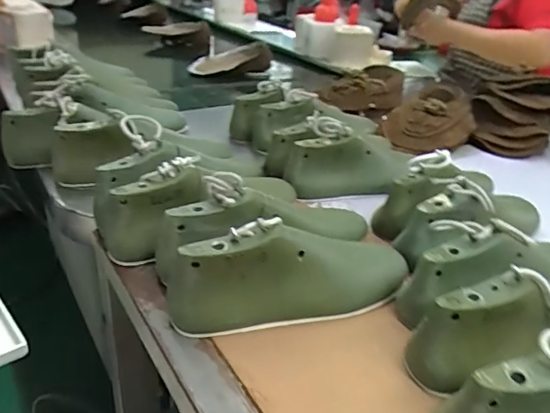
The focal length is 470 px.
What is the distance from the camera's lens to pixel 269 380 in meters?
0.391

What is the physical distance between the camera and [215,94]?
1.120 metres

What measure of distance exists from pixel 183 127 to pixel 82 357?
620 mm

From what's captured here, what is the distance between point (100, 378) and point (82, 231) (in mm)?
628

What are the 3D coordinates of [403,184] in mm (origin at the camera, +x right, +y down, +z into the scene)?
(158, -27, 575)

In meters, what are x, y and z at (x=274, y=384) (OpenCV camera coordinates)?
(0.000, 0.147, 0.388)

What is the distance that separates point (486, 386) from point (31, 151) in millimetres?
620

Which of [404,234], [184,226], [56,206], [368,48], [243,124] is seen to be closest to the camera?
[184,226]

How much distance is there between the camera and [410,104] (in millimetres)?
920

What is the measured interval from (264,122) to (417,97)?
13.68 inches

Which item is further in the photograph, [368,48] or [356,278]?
[368,48]

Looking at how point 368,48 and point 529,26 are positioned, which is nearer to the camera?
point 529,26

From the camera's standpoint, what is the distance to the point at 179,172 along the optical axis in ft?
1.700

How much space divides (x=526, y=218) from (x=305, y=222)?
312 mm

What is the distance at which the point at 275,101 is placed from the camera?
31.79 inches

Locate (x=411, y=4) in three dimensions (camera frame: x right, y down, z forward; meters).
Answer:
(0.354, -0.525, 1.221)

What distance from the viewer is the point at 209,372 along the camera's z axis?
15.58 inches

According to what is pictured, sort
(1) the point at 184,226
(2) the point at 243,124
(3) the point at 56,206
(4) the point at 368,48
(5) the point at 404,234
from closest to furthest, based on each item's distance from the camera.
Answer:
(1) the point at 184,226
(5) the point at 404,234
(3) the point at 56,206
(2) the point at 243,124
(4) the point at 368,48

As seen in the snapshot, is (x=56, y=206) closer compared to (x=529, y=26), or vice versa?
(x=56, y=206)

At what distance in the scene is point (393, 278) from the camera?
1.677 ft

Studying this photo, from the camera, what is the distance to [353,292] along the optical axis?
484 millimetres

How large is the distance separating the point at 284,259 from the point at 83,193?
13.90 inches

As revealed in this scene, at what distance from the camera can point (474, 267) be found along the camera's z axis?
448 mm
